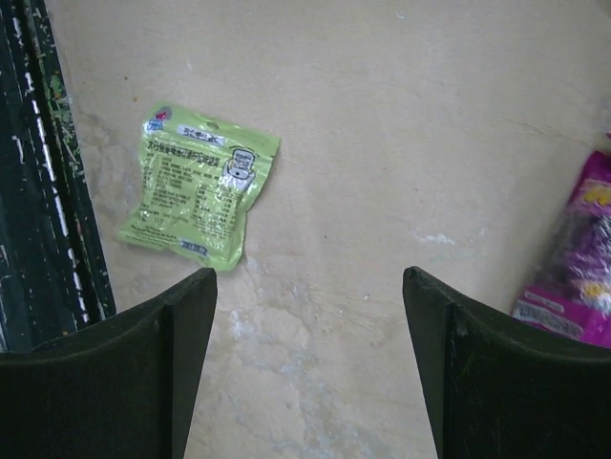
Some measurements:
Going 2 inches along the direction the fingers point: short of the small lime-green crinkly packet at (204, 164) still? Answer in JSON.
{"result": true}
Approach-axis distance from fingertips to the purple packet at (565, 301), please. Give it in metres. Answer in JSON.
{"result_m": 0.019}
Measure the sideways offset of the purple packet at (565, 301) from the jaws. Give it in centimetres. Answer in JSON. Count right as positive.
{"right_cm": 14.2}
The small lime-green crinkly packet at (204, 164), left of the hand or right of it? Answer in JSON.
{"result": "left"}
